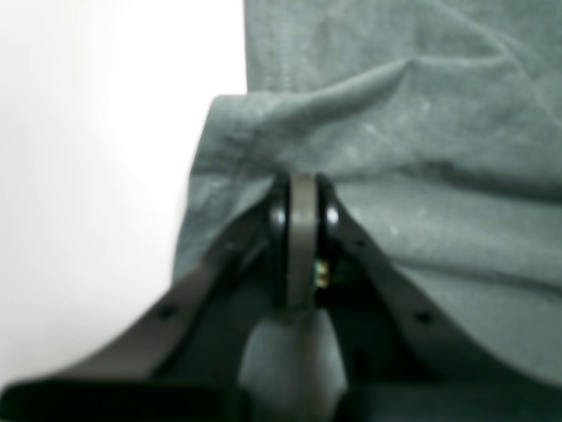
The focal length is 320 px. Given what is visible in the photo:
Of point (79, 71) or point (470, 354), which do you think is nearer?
point (470, 354)

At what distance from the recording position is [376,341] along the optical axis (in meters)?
0.069

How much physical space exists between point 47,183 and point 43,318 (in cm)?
4.9

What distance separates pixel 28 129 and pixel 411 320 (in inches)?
5.61

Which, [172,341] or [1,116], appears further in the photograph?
[1,116]

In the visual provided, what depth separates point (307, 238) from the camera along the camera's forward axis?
9.4 cm

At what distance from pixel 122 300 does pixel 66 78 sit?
0.086 m

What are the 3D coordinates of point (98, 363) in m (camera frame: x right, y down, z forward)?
(-0.030, 0.025, 0.053)

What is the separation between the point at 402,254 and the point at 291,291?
0.051 meters

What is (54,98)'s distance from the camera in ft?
0.403

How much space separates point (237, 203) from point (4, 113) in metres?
0.091

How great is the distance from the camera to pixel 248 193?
0.125 m

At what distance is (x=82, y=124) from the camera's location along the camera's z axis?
0.405 ft

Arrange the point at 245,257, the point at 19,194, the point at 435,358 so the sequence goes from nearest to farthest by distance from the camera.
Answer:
the point at 435,358
the point at 245,257
the point at 19,194

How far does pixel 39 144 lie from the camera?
0.397 feet

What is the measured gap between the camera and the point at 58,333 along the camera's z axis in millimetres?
115

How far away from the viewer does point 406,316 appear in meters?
0.062

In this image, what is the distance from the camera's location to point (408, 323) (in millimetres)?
61

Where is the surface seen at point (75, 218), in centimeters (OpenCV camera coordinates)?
(-7.5, 0.3, 12.0)

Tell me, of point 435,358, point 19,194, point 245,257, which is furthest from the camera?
point 19,194

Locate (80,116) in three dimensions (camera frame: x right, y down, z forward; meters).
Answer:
(-0.076, -0.035, 0.123)

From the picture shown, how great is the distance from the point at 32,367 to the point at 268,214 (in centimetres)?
10.2

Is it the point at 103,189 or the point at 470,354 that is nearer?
the point at 470,354
